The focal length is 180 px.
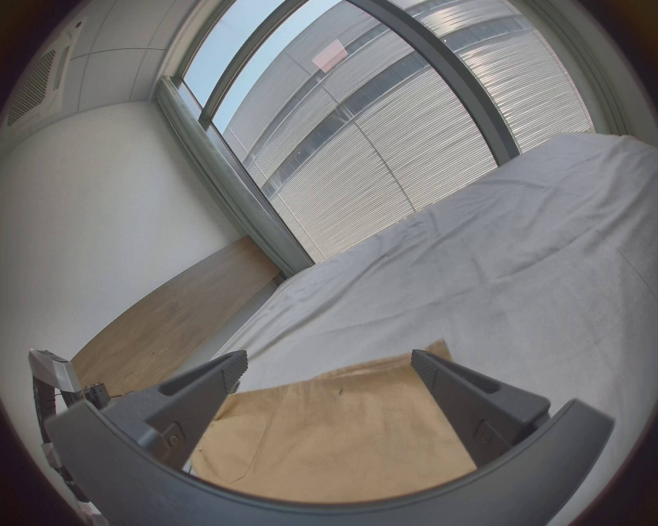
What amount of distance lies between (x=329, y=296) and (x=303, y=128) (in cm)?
101.6

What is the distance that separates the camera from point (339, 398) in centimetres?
19.7

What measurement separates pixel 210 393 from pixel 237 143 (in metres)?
1.634

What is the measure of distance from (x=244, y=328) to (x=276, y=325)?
0.377m

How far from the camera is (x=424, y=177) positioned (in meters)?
0.832

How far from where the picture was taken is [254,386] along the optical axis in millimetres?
358

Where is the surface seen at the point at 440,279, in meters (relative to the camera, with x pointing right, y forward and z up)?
(0.205, 0.291, -0.030)

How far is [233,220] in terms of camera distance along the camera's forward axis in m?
1.272

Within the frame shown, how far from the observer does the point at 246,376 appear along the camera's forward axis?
0.419m

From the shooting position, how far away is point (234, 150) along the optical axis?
1.189 meters

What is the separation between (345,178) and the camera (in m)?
0.991

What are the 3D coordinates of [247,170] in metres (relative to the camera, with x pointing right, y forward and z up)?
(-0.641, 1.228, 0.729)

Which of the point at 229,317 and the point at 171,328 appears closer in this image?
the point at 171,328

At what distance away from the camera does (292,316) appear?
60.5cm

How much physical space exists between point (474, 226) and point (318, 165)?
0.929 meters

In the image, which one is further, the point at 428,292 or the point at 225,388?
the point at 428,292

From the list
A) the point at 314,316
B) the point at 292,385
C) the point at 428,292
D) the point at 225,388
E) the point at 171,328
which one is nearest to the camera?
the point at 225,388

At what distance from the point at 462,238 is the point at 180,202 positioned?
159.3 cm

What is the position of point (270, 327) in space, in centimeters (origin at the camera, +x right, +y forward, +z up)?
(-22.5, 64.6, -24.8)

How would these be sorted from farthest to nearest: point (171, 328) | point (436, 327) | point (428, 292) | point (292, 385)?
point (171, 328), point (428, 292), point (292, 385), point (436, 327)

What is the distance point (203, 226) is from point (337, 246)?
99.5 cm

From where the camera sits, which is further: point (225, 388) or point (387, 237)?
point (387, 237)

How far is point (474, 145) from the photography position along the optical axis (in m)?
0.609
